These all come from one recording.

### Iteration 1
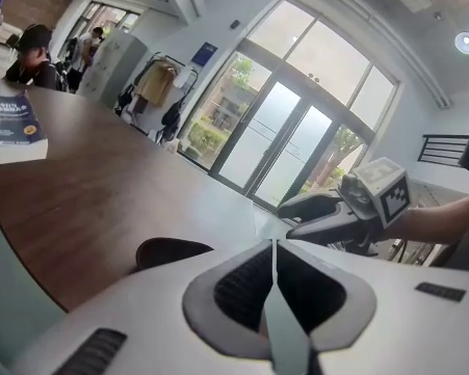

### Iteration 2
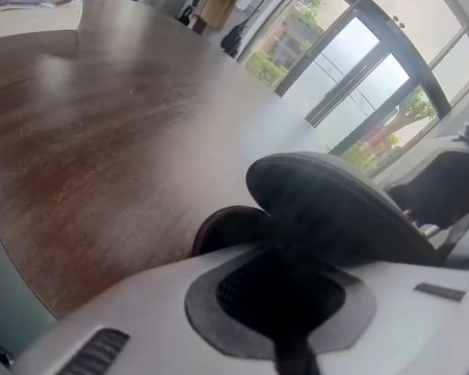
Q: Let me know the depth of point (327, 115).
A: approximately 2.21m
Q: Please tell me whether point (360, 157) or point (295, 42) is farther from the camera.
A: point (360, 157)
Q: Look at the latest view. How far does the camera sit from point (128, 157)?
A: approximately 0.10m
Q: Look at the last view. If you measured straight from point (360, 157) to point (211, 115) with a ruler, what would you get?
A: approximately 3.24m
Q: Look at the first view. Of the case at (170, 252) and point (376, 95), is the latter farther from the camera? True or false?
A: true
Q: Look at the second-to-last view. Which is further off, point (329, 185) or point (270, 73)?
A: point (329, 185)
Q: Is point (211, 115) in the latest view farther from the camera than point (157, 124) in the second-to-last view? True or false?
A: false
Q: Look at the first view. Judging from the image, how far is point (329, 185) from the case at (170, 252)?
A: approximately 3.34m
